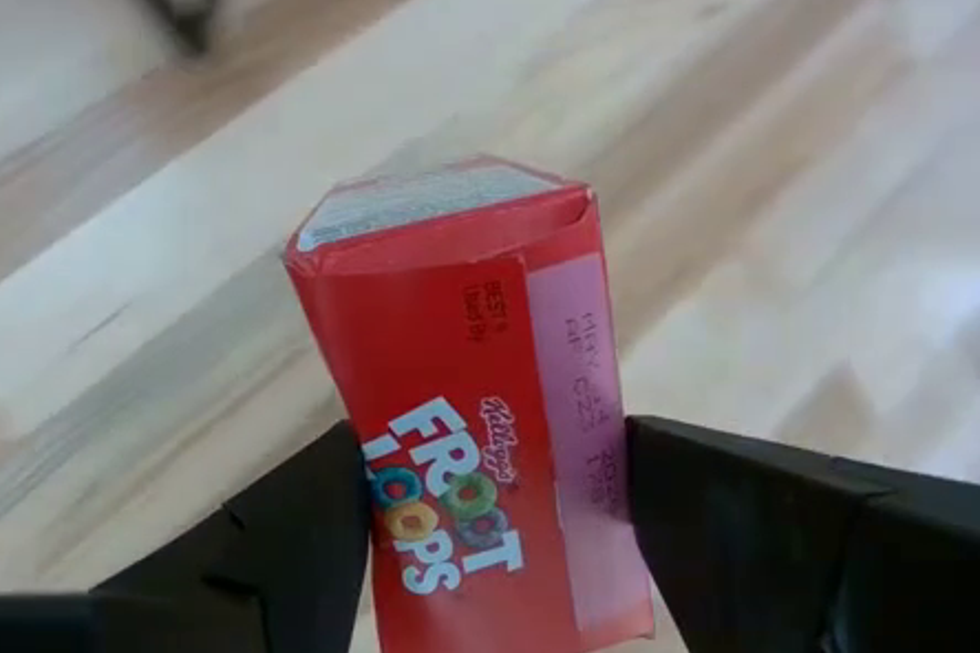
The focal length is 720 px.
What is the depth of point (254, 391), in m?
0.262
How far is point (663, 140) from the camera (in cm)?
33.1
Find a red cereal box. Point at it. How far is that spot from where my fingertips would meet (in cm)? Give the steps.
Where the fingertips would meet: at (496, 453), depth ≈ 11.0 cm
Red cereal box: at (446, 259), depth ≈ 9.4 cm
Forward = object depth − fingertip depth = 9.4 − 11.0 = -1.6 cm
Right of the fingertips ≈ -0.8 cm
Down from the fingertips ≈ -2.8 cm
Distance = √(forward² + right² + down²) = √((-1.6)² + (-0.8)² + (-2.8)²) = 3.3 cm
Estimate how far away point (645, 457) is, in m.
0.094
